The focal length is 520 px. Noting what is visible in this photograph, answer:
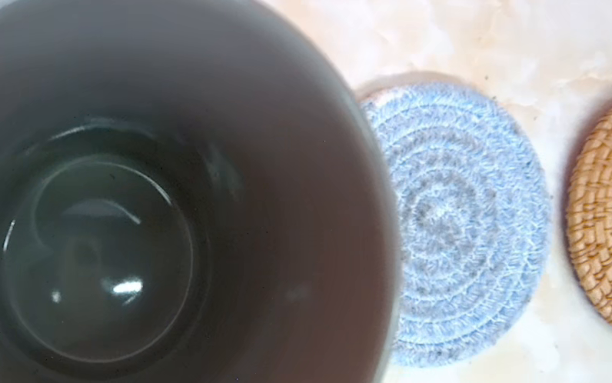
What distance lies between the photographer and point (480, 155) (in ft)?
0.770

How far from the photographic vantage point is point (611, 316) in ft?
0.832

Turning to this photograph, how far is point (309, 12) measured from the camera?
216mm

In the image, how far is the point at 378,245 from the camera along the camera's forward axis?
84 mm

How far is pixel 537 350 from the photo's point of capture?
0.244m

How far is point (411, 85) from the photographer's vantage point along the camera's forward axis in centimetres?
22.9

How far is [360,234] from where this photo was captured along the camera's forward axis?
3.40 inches

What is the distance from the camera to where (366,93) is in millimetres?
223

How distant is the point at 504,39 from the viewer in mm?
253
